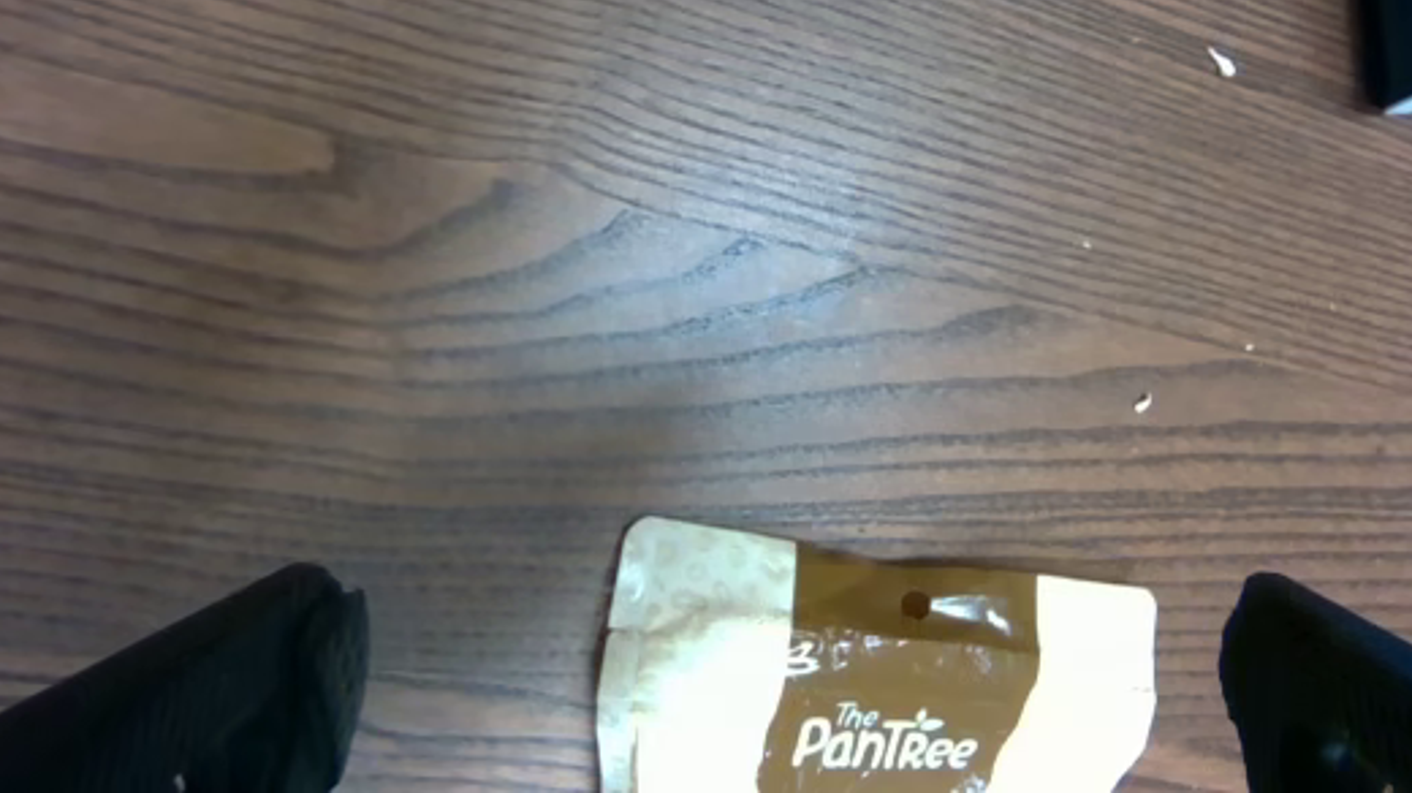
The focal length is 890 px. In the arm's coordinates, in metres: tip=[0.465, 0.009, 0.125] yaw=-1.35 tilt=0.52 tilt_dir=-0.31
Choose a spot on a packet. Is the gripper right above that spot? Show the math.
Packet: pixel (813, 669)
Where the gripper would land: (619, 435)
Offset right in the image ≈ 0.045 m
Offset up in the image ≈ -0.055 m
Image right, in the arm's axes = (cos(yaw), sin(yaw)) = (cos(-1.35), sin(-1.35)) = (0.219, -0.976)
Image up, in the arm's axes = (-sin(yaw), cos(yaw)) = (0.976, 0.219)
Move = offset right × image right + offset up × image up = 0.045 × (0.219, -0.976) + (-0.055) × (0.976, 0.219) = (-0.044, -0.056) m
Target = tip + move = (0.465, 0.009) + (-0.044, -0.056) = (0.421, -0.047) m
Length of the move = √((-0.044)² + (-0.056)²) = 0.071 m
Lined up (within 0.02 m)? 0.071 ≥ 0.02, so no
